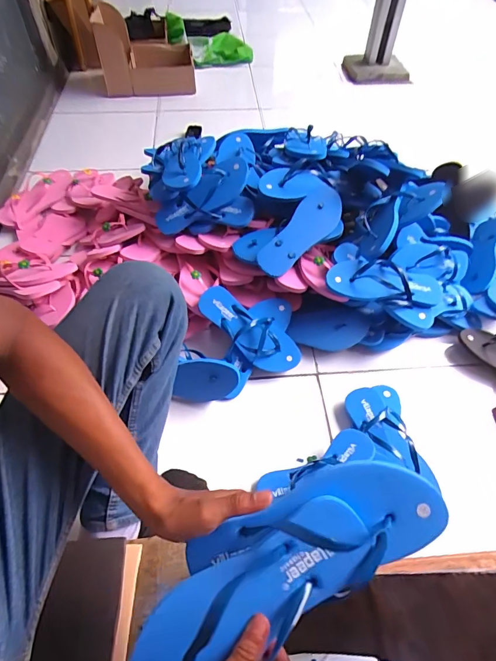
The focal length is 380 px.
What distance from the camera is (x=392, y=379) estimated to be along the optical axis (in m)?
0.818

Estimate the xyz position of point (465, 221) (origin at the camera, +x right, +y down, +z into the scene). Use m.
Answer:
(0.573, -0.285, 0.989)

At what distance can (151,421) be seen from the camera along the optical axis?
0.524m

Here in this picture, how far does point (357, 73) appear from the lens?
1.614 m

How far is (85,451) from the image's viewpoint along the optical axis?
1.249 ft

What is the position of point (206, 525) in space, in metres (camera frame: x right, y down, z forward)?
(-0.037, 0.175, 0.338)

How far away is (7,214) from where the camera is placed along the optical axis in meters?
0.971

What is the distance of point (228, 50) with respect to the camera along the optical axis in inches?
60.07

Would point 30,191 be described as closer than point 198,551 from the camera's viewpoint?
No

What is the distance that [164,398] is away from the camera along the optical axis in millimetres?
534

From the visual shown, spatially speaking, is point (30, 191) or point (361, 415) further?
point (30, 191)

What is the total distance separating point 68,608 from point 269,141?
1.073 metres

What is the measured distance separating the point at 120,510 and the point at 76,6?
5.418ft

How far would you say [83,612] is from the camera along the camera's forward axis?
0.478 metres

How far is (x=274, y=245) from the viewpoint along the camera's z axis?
800 millimetres

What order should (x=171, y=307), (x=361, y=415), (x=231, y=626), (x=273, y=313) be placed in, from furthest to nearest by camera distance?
(x=273, y=313) > (x=361, y=415) > (x=171, y=307) > (x=231, y=626)

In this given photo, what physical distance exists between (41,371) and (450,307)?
798 mm

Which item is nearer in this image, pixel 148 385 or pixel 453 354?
pixel 148 385

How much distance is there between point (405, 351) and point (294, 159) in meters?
0.504

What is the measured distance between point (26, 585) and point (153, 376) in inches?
9.76

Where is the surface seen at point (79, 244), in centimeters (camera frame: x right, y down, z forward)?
(-42.7, -21.9, 95.6)

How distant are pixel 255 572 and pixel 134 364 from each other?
0.250 m

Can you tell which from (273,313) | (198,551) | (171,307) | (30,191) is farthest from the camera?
(30,191)
